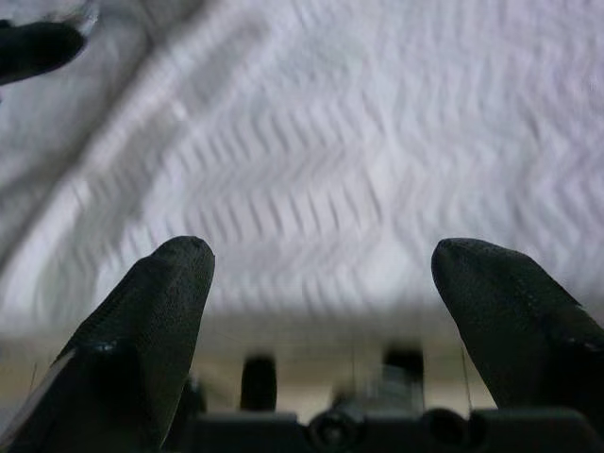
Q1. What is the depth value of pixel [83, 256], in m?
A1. 0.352 meters.

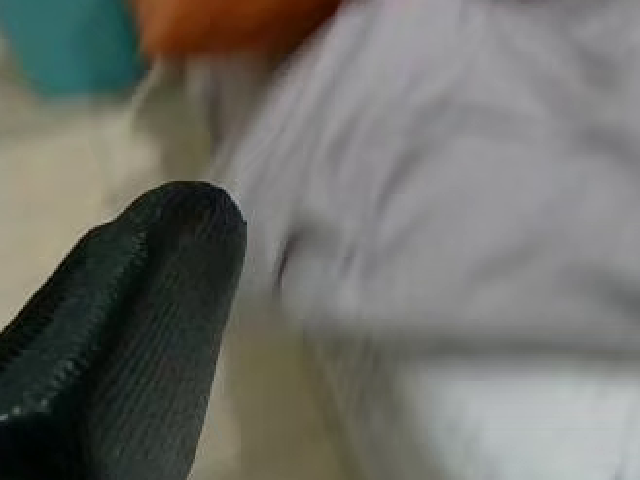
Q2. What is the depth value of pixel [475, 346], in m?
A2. 0.380 meters.

